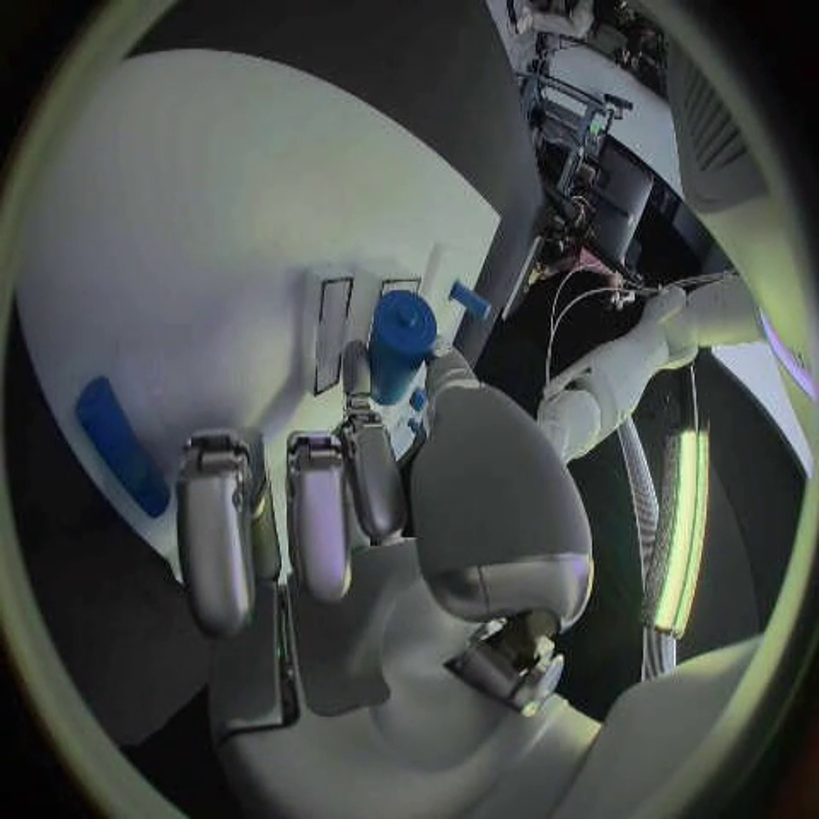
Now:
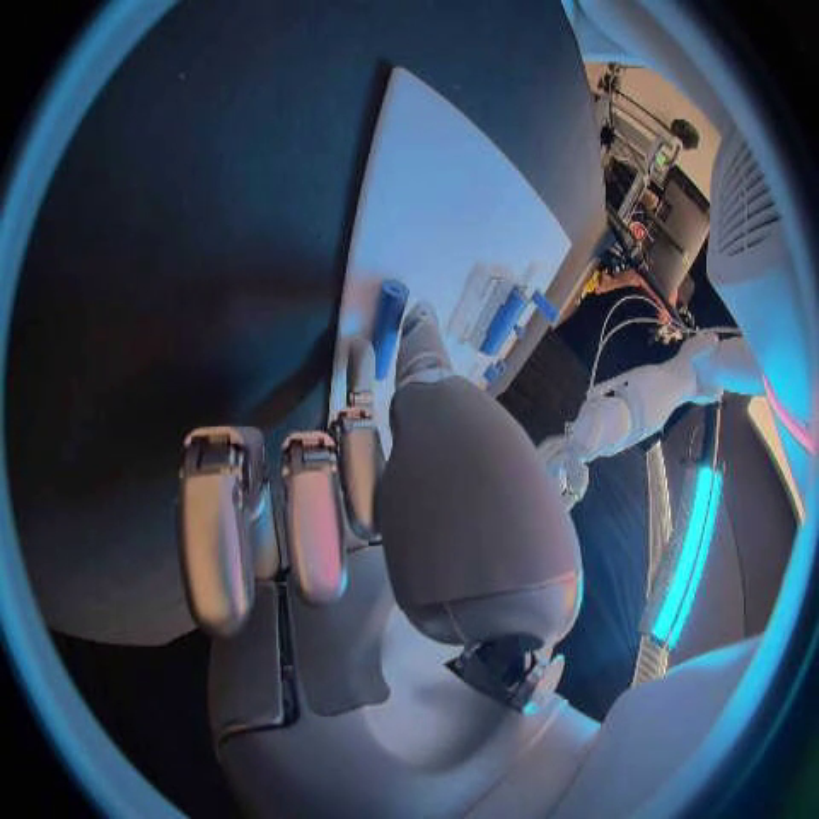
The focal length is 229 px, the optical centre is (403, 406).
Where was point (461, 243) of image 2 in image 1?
[236, 244]
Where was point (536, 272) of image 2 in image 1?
[444, 259]
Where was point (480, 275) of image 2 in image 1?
[313, 284]
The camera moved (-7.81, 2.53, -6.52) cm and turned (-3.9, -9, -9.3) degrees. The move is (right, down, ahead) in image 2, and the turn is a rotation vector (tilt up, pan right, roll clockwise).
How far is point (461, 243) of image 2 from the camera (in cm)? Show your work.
In image 1: (236, 244)
Lens distortion: too large to triangulate
Depth by eye ≈ 13.0 cm
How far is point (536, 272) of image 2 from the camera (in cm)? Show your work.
In image 1: (444, 259)
Lens distortion: too large to triangulate
Depth by eye ≈ 24.8 cm
